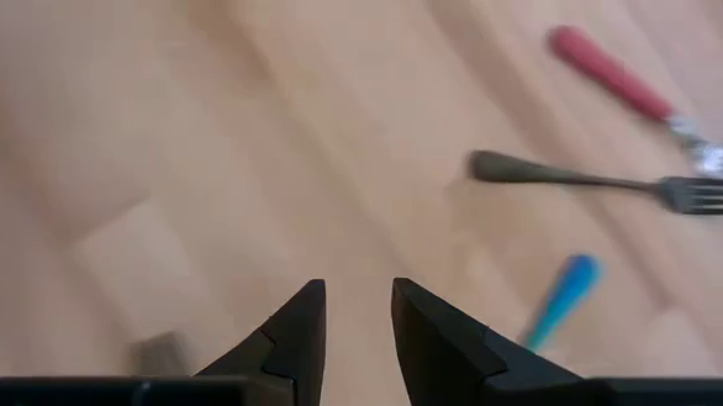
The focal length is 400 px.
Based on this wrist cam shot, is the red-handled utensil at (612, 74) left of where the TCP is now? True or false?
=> False
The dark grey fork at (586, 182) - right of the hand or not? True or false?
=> True
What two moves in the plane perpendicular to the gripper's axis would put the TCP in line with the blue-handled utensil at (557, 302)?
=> 12.8cm to the right, 7.2cm down
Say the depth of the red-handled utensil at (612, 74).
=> About 27.0cm
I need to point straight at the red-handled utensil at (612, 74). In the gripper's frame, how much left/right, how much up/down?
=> 18.5cm to the right, 5.6cm up
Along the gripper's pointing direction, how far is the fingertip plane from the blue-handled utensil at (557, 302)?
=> About 11.1cm
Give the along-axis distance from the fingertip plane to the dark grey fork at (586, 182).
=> About 15.2cm
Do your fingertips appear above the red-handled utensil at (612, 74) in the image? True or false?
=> False
